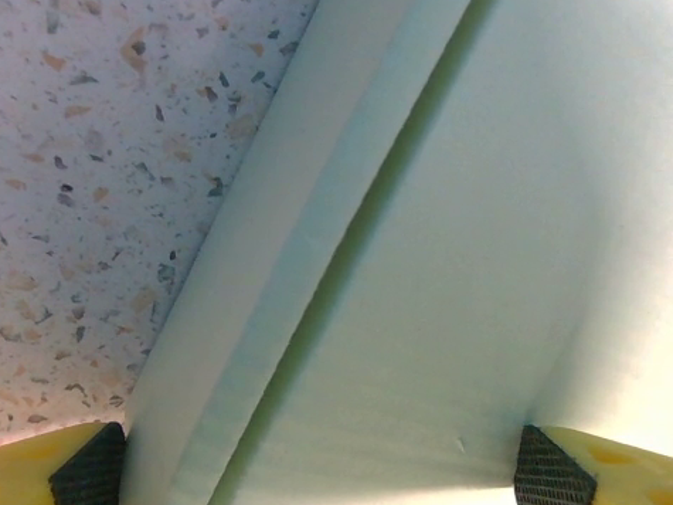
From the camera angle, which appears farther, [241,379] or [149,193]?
[149,193]

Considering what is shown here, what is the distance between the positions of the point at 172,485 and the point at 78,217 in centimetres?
4.5

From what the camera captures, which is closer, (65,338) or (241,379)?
(241,379)

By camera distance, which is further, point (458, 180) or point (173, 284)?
point (173, 284)

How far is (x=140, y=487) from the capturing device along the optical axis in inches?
3.11

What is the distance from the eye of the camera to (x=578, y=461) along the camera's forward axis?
0.075 meters

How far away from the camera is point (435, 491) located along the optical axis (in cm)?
9.0

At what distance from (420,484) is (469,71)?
6.2cm

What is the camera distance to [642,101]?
81mm

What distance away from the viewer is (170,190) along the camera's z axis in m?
0.093

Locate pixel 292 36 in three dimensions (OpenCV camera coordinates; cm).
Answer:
(-0.7, -3.6, 9.1)

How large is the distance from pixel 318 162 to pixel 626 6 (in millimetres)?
48

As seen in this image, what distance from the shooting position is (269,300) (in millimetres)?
66

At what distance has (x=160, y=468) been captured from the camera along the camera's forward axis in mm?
74

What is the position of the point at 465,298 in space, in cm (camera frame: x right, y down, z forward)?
(1.8, 0.7, 7.9)

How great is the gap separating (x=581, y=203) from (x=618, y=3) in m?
0.027

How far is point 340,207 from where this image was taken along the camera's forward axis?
0.066 metres

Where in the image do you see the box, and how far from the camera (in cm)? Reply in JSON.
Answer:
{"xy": [455, 237], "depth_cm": 7.5}
